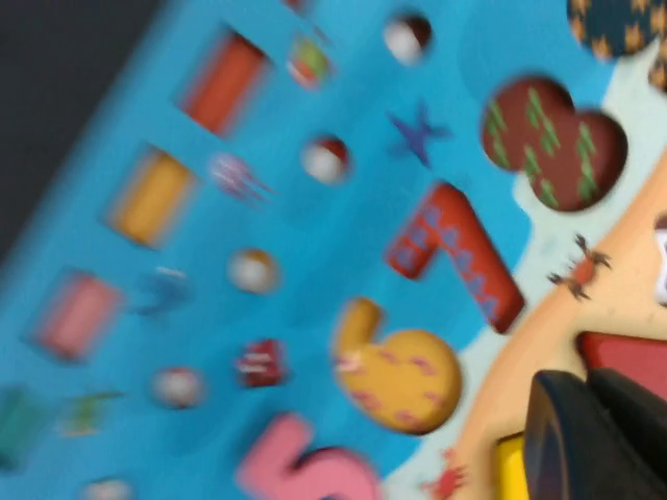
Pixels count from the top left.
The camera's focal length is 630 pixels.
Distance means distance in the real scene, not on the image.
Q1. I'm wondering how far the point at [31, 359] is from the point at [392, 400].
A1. 11 cm.

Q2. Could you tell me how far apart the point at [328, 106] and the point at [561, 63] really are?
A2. 7 cm.

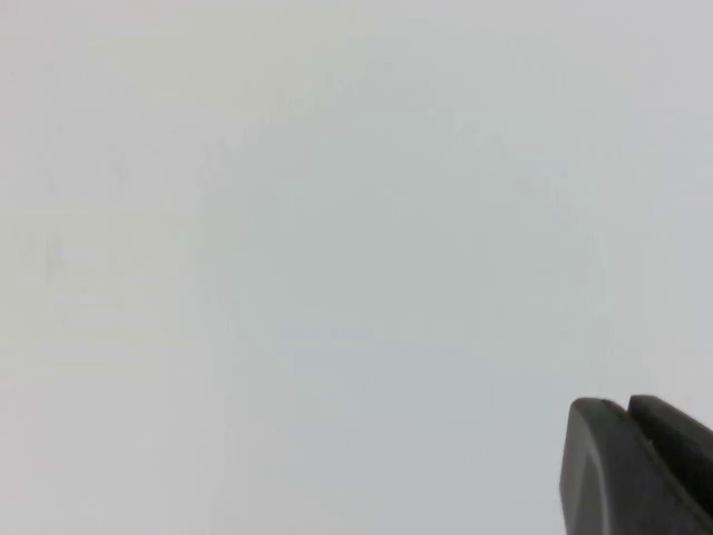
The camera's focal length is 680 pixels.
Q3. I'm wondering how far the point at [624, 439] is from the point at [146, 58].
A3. 36 cm.

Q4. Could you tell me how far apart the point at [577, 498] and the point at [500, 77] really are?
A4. 31 cm.

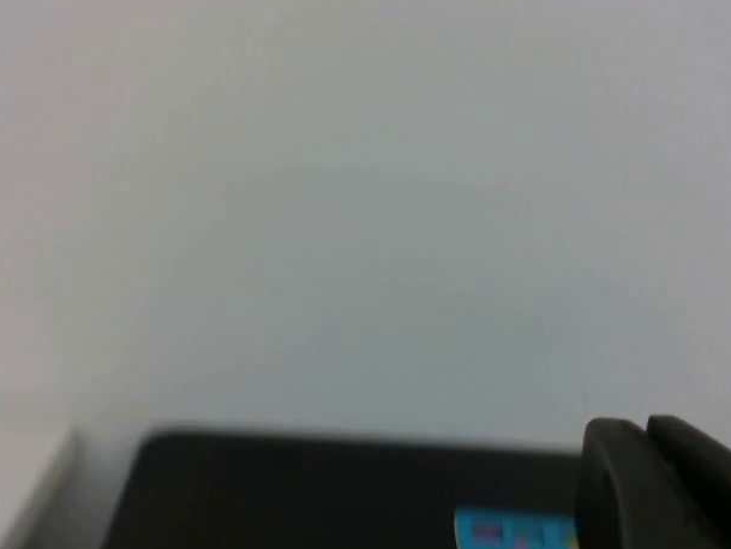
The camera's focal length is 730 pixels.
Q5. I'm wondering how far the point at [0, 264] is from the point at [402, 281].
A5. 33 cm.

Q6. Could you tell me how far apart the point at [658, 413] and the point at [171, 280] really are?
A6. 47 cm.

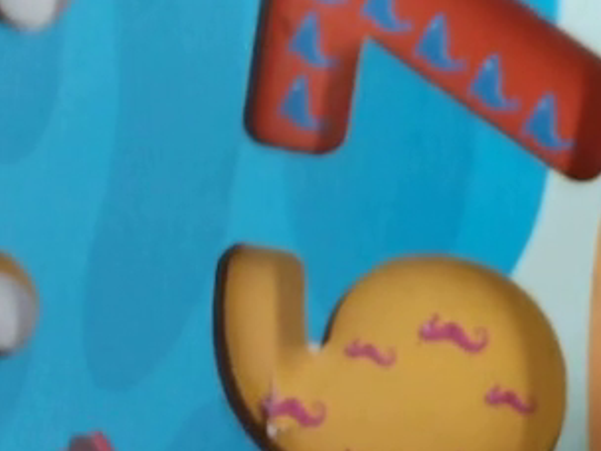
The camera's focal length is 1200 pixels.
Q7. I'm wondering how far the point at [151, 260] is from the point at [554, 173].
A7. 5 cm.

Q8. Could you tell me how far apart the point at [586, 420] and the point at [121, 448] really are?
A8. 6 cm.

